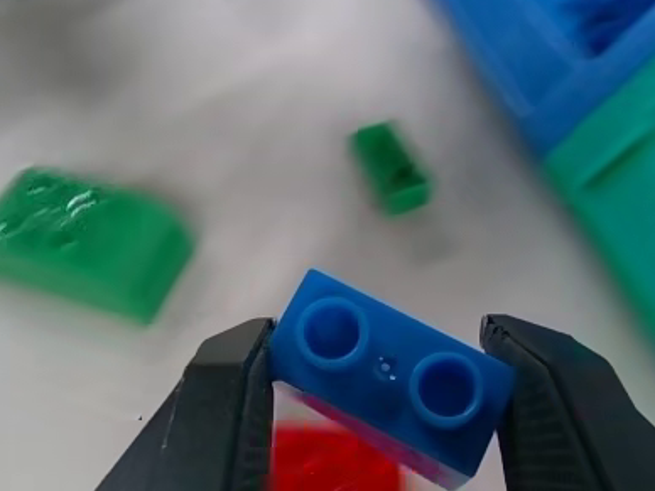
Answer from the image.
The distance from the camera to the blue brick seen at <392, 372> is 89 millimetres.
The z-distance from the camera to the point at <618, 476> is 61 millimetres.
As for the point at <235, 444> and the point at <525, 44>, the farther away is the point at <525, 44>.
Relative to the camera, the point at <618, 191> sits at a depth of 174 millimetres.
